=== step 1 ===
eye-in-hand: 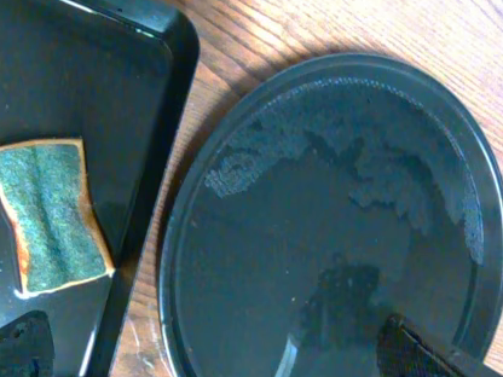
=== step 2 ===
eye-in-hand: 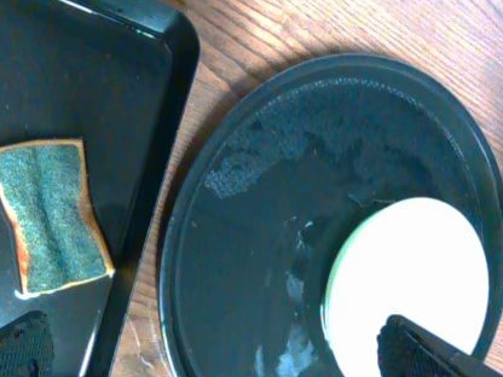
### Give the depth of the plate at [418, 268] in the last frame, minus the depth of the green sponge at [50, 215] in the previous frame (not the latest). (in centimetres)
12.7 cm

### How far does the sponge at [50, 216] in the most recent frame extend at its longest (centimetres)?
9.4 cm

